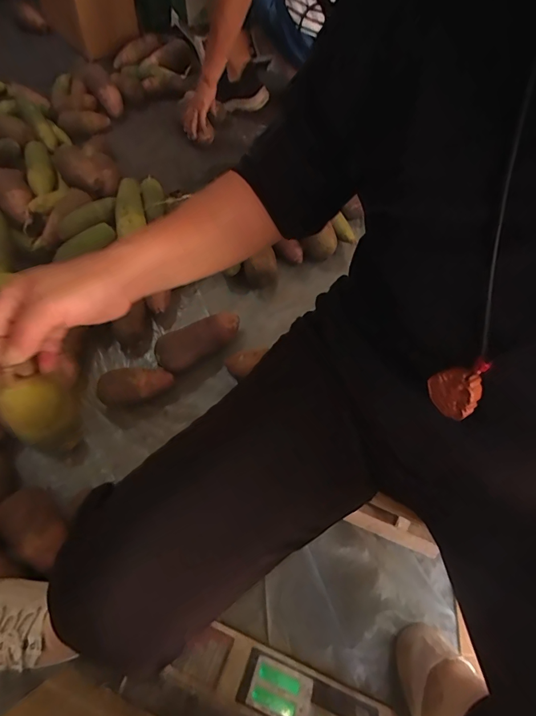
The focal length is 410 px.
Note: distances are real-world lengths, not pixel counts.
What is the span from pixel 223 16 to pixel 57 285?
101.7 cm

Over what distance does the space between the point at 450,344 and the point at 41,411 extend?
338 millimetres

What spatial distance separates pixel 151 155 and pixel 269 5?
1.706 feet

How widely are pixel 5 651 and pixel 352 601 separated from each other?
0.46m

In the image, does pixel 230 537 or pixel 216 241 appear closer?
pixel 230 537

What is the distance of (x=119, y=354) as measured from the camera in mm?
841

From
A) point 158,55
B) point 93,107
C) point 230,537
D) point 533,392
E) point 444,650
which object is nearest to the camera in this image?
point 533,392

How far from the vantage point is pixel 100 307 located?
321mm

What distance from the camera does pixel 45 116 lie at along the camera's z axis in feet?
3.74

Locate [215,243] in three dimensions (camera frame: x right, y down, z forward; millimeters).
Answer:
(-48, -106, 377)

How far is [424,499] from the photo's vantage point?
37.4cm

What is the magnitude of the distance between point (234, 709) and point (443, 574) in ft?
1.18

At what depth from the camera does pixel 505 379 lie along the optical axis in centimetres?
24.5

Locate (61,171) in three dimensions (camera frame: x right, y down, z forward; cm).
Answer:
(-46.7, -42.0, 92.3)

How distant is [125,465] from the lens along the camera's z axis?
2.326ft

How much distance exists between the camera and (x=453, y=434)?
12.79 inches

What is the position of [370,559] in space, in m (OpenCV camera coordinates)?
(0.166, 0.323, 0.657)

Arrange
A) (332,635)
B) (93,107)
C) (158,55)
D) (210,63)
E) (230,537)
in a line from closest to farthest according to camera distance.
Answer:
(230,537) < (332,635) < (210,63) < (93,107) < (158,55)

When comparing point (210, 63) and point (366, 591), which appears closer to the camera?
point (366, 591)

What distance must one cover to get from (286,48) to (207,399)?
0.93m

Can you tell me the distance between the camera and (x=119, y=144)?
3.860ft

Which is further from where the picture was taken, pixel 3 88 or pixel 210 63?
pixel 3 88

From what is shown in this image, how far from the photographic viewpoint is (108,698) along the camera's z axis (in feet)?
1.07
